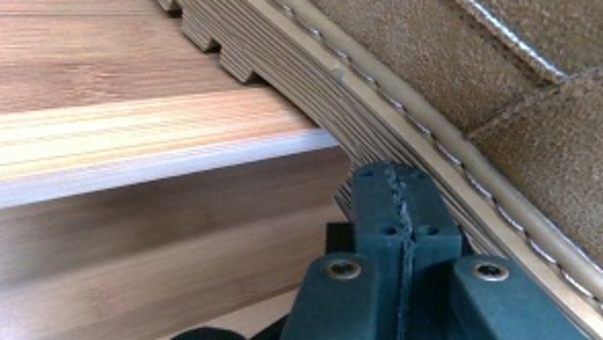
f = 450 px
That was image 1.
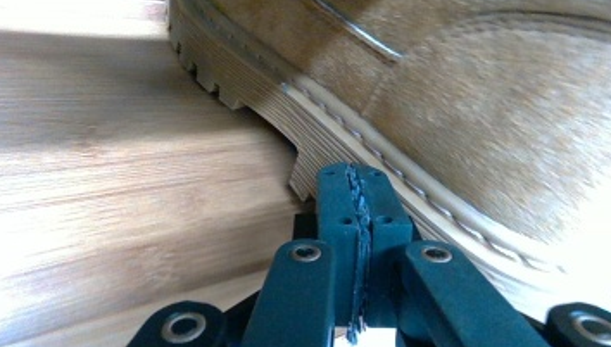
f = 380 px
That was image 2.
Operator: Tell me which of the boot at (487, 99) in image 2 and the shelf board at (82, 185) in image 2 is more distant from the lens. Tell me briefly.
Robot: I think the shelf board.
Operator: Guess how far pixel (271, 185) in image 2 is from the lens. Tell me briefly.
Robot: Approximately 16.0 centimeters.
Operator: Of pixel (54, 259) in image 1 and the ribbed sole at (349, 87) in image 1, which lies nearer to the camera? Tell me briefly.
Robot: The ribbed sole at (349, 87) in image 1 sits closer.
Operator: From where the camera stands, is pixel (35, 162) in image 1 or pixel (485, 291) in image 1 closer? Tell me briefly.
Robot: Should be pixel (485, 291) in image 1.
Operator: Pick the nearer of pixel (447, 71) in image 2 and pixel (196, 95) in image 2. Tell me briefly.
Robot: Pixel (447, 71) in image 2 is closer to the camera.
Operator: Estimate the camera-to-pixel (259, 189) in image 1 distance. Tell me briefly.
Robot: The camera is 35.1 centimeters from pixel (259, 189) in image 1.
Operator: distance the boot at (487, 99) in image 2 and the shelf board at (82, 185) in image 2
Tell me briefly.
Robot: My estimate is 13.5 centimeters.
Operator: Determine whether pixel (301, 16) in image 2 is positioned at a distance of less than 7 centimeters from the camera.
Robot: No
